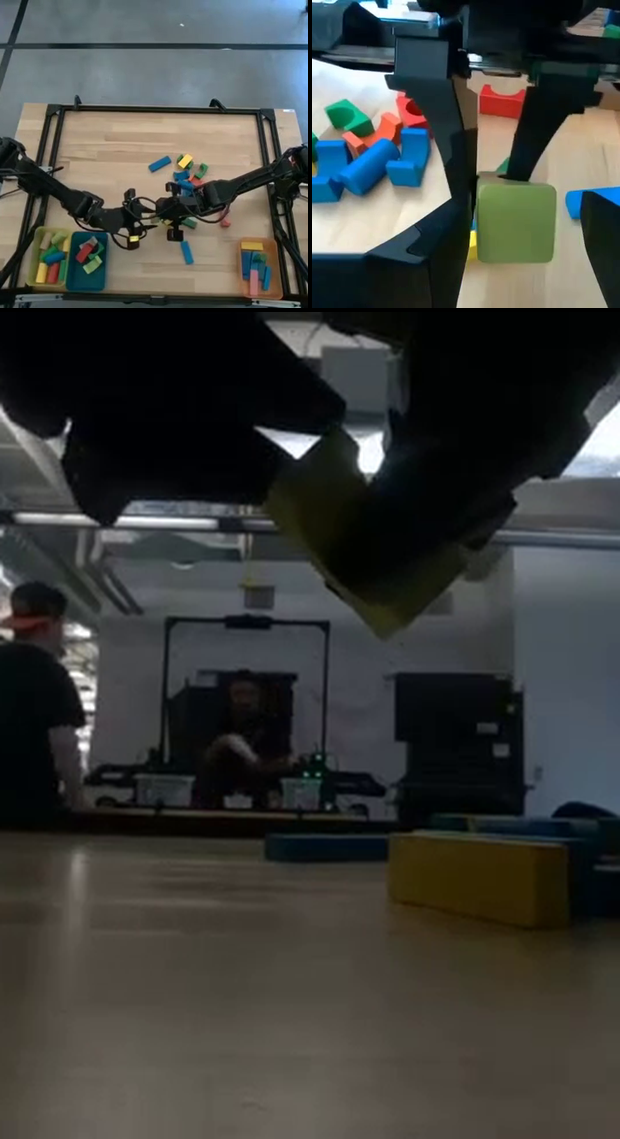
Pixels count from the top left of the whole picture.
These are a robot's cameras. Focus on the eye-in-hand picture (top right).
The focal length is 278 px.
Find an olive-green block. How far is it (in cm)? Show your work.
Pixel: (516, 224)
Edges: (516, 181), (516, 263)
Apparent size = 263 - 181 = 82 px
True size ~ 3.5 cm
Distance from the camera = focal length * true size / apparent size = 278 * 3.5 / 82 = 11.9 cm
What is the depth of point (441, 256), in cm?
6.6
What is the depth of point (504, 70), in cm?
12.7
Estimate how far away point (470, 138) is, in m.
0.127
